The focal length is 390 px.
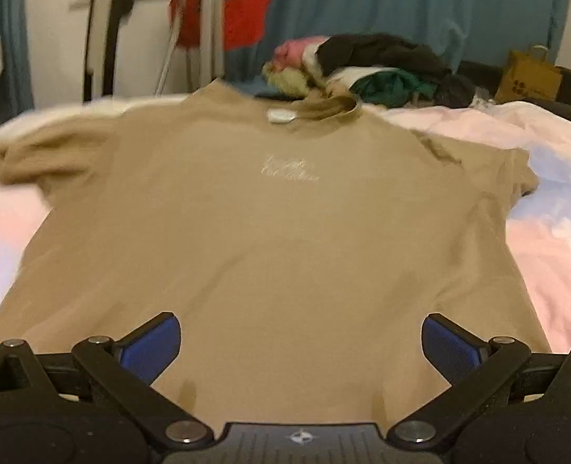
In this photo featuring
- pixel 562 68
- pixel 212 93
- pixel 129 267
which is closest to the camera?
pixel 129 267

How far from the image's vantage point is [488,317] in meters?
0.283

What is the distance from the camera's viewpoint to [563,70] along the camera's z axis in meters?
1.479

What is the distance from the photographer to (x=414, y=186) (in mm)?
444

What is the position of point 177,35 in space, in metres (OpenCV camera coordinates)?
(-0.370, -0.655, 1.163)

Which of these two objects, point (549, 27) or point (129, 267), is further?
point (549, 27)

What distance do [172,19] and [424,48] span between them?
966 millimetres

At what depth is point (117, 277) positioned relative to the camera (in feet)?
0.952

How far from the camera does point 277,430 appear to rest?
6.2 centimetres

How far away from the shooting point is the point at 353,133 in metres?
0.552

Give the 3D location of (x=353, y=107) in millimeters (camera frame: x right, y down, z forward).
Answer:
(109, -201, 603)

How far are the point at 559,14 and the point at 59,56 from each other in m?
2.694

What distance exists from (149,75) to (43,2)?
726 mm

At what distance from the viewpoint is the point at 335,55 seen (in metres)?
1.311

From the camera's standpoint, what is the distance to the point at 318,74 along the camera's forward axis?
54.65 inches

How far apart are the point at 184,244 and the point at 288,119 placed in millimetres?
332

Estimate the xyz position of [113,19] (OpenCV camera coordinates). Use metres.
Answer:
(-0.562, -0.673, 1.033)

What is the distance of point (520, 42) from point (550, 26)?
0.831ft

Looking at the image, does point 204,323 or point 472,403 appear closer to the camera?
point 472,403

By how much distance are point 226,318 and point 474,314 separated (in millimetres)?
194

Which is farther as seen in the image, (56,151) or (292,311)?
(56,151)

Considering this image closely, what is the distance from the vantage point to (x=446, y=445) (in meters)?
0.061

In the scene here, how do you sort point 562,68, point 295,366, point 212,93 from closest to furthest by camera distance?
point 295,366
point 212,93
point 562,68
